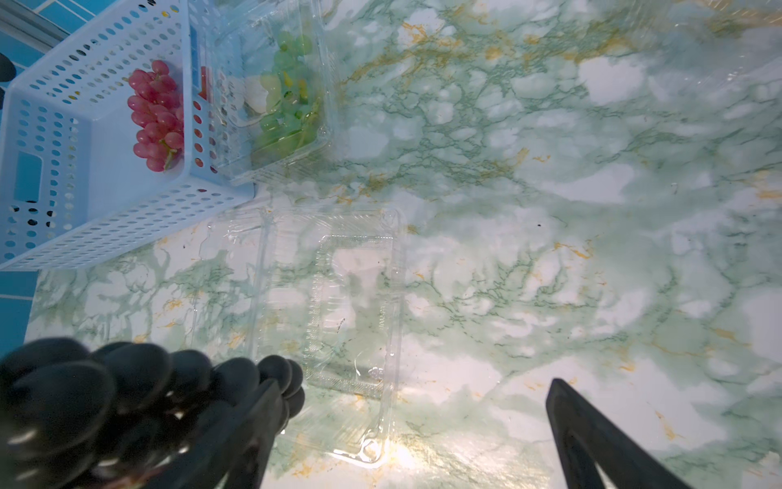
sideways offset the container seen at <299, 287> vs gripper
I need it in metres. Number only. Use signs: + is left.
+0.111
How far is the container seen at <299, 287> in front of your fingers, counting only the gripper's forward direction? I need it in metres. Number only.
0.168
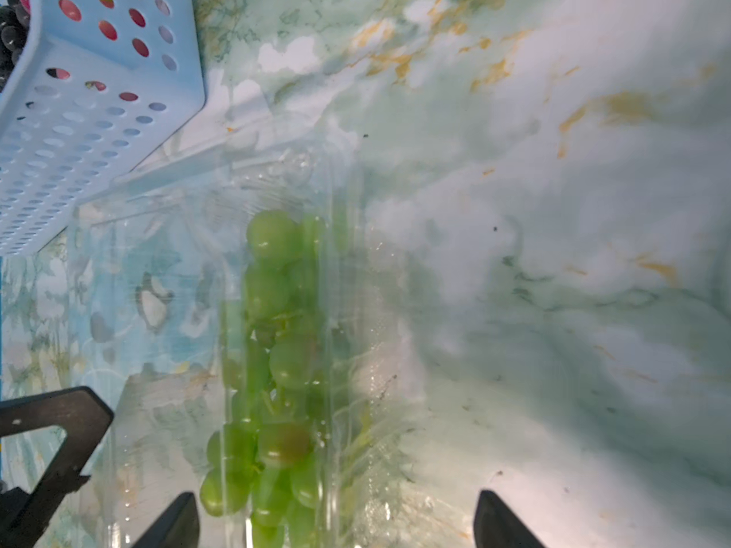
sideways offset the container seen at <172, 324> vs gripper
I need it in metres. Number only. Use signs: + is left.
+0.095
How far is the pale blue perforated basket seen at <15, 152> in front of your fingers, counting only the gripper's forward direction? I need it in metres. Number only.
0.166
